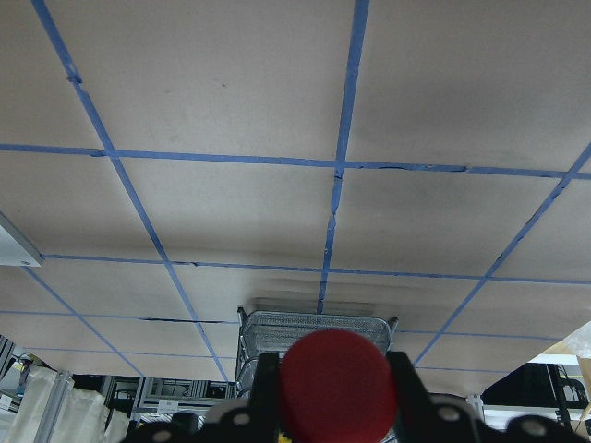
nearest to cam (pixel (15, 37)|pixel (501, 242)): pixel (15, 37)
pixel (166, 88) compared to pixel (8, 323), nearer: pixel (166, 88)
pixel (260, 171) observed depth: 46.2 cm
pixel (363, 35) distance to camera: 32.5 cm
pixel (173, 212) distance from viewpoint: 53.6 cm
